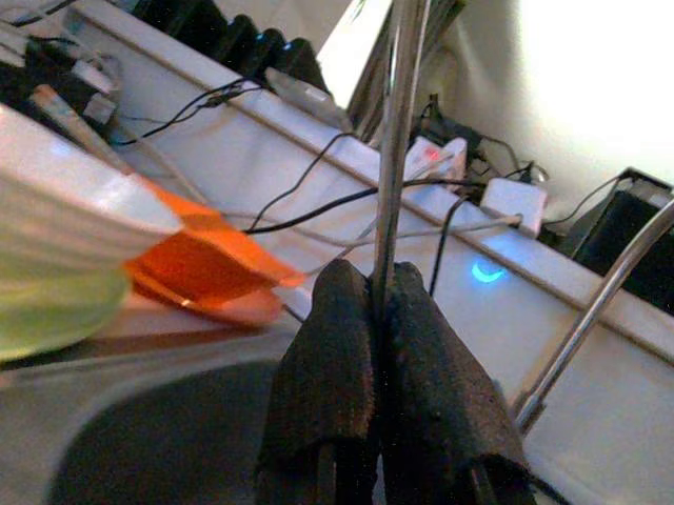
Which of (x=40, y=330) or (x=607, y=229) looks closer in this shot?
(x=40, y=330)

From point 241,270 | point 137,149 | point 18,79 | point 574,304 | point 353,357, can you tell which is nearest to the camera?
point 353,357

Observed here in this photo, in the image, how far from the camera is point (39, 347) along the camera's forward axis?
17.3cm

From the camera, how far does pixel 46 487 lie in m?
0.138

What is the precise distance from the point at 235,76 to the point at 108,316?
473 millimetres

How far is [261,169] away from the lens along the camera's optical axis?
588 millimetres

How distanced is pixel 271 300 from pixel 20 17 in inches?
25.32

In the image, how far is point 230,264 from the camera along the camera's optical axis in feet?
1.096

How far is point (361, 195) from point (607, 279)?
0.269 m

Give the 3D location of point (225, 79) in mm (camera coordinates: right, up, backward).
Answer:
(-161, 243, -610)

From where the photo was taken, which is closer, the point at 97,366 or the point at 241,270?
the point at 97,366

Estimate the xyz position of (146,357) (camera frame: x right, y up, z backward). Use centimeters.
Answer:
(-11.3, -6.5, -25.1)

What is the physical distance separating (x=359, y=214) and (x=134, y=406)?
1.183 feet

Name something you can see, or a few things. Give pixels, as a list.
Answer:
- spoon (397,125)

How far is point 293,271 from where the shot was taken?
17.48 inches

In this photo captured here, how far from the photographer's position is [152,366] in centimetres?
24.6

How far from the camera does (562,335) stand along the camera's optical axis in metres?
0.475

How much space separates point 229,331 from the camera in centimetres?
36.6
